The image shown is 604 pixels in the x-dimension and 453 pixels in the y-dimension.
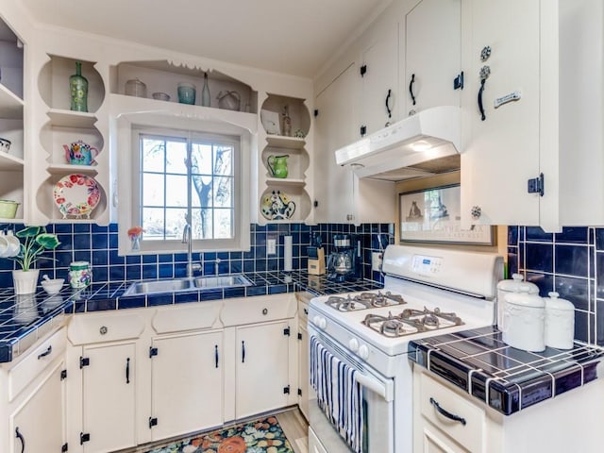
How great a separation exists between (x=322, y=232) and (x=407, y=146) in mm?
1483

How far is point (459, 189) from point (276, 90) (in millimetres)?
1587

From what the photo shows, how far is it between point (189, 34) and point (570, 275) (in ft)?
7.52

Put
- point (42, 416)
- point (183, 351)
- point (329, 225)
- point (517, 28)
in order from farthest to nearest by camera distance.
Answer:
point (329, 225), point (183, 351), point (42, 416), point (517, 28)

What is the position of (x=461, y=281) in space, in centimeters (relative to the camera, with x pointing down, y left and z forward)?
(25, -71, 134)

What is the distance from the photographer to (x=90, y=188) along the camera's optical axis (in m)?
2.00

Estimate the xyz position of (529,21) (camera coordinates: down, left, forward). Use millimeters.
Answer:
(-632, -702, 922)

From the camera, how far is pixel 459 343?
1.05 m

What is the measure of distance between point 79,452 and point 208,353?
0.79 meters

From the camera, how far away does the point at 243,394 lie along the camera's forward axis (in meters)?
1.92

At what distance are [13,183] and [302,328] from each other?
2041 mm

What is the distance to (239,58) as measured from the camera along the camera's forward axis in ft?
6.98

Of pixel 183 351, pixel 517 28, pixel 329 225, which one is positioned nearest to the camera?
pixel 517 28

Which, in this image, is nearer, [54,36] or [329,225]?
[54,36]

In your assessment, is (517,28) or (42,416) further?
(42,416)

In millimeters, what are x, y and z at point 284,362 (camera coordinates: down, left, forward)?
(919, 118, 2016)

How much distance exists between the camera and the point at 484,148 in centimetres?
108

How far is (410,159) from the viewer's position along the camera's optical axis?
135 centimetres

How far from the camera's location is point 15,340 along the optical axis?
3.63ft

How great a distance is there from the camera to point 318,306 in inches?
61.5

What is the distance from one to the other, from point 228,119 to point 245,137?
298 mm

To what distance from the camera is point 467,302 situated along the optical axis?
1326 millimetres
